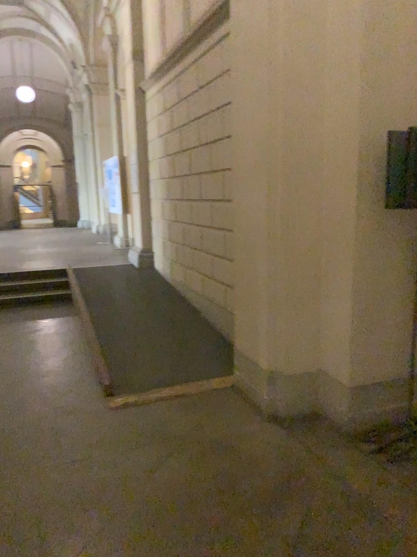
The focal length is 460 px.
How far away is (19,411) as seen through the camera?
325cm

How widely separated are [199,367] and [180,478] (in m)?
1.48

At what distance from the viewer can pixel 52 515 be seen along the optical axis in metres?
2.20

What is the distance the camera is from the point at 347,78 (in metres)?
2.56

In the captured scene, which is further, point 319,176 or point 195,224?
point 195,224

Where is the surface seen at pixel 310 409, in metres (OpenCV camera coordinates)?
(0.70, 0.92, 3.11)

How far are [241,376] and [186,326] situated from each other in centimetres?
145

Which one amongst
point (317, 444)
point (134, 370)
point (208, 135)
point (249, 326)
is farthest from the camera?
point (208, 135)

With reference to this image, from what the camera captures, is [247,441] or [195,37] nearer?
[247,441]

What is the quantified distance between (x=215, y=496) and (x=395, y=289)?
159cm

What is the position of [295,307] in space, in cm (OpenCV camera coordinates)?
(57, 22, 301)

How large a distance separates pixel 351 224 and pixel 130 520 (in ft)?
6.43

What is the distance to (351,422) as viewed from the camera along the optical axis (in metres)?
2.91

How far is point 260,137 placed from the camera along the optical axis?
9.38 ft

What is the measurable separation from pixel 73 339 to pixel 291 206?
292cm

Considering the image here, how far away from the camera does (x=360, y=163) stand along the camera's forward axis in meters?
2.66

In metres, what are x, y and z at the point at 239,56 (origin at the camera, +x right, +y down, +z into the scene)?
(0.20, -1.38, 2.95)

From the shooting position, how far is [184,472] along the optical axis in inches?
99.1

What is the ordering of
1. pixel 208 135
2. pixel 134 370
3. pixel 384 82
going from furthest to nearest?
pixel 208 135, pixel 134 370, pixel 384 82

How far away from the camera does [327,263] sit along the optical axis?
2.83 metres

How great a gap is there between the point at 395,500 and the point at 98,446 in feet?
5.51

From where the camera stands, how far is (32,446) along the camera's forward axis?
2803mm
